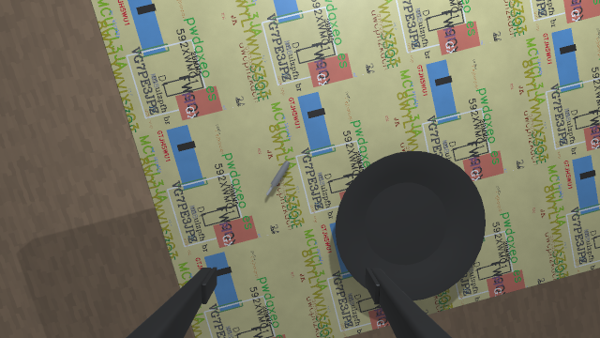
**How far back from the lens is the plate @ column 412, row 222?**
40.5 cm, roughly.

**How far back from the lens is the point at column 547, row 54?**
39.7 cm, roughly.

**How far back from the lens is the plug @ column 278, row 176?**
38.5 cm, roughly.

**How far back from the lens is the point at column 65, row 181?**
129.7 cm, roughly.

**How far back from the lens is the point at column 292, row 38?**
38.0 cm, roughly.

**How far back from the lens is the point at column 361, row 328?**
41.9 cm, roughly.

